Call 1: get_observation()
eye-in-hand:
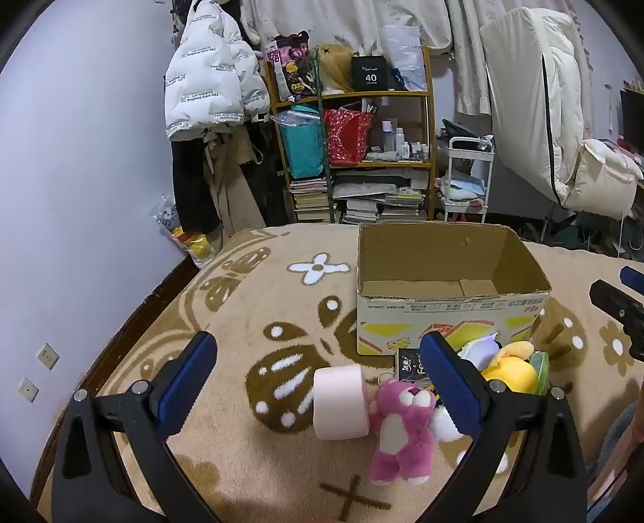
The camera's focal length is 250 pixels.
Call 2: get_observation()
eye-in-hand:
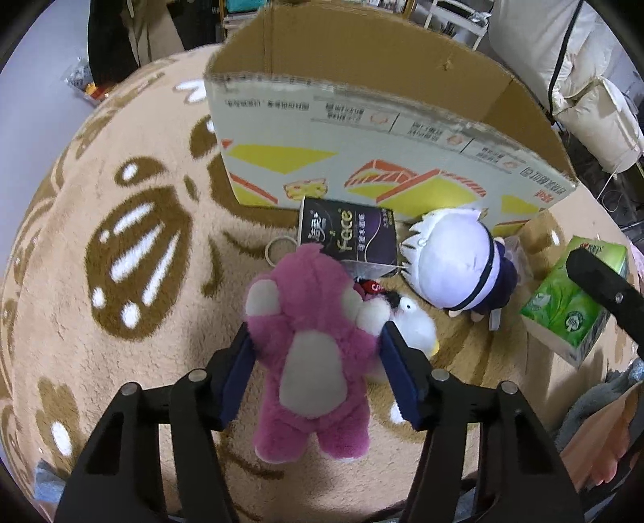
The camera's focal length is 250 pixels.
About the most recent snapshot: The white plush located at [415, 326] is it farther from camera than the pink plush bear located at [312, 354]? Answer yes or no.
yes
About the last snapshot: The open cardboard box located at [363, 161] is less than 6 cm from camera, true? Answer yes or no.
no
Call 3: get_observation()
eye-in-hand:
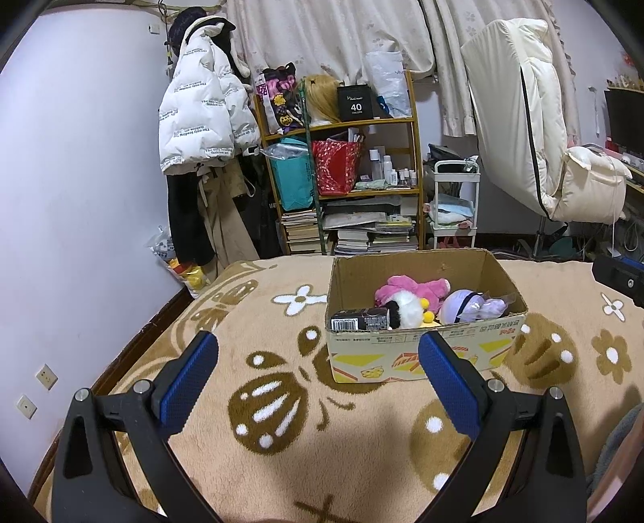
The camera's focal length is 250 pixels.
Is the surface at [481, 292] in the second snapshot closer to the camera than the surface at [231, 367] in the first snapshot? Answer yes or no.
yes
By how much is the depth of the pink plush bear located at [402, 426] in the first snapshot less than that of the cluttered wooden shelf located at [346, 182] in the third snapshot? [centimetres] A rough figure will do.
88 cm
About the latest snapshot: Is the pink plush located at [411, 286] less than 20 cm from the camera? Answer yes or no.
no
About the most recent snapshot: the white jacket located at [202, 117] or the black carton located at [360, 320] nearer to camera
the black carton
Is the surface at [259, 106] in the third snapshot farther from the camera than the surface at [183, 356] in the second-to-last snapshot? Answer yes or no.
yes
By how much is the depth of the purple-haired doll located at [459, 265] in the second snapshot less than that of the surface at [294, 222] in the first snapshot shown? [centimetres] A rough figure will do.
113 cm
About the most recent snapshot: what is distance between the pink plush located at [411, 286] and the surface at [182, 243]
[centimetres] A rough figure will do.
103 cm
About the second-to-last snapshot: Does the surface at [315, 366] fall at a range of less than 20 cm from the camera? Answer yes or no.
yes
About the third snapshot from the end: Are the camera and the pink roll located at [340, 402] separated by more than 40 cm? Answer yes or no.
no
